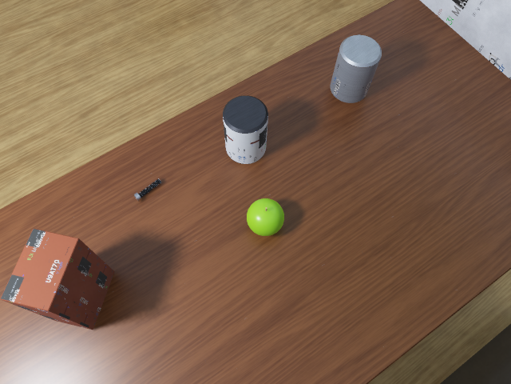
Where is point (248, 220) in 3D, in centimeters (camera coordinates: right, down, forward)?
(-1.1, 4.6, 70.5)

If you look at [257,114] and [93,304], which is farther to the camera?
[257,114]

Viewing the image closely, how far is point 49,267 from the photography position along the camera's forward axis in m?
0.541

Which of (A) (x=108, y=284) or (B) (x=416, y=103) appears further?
(B) (x=416, y=103)

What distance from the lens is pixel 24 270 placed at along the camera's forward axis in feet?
1.768

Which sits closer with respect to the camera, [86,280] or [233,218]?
[86,280]

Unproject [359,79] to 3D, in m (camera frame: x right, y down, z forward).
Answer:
(0.187, -0.201, 0.784)

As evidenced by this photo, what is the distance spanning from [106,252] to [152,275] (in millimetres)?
87

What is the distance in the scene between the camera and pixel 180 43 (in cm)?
171.7

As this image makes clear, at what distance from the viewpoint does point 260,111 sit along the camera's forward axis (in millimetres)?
709

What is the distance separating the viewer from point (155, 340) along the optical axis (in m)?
0.662

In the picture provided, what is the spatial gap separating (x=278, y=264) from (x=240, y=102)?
0.889 ft

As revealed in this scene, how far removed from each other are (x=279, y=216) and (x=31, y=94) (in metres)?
1.311

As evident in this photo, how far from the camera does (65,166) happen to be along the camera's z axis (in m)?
1.482

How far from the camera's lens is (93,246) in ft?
2.375

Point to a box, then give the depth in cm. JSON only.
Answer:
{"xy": [59, 279], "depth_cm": 53.4}

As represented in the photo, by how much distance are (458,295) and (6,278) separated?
722mm

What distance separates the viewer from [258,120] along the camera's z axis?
70.1 cm
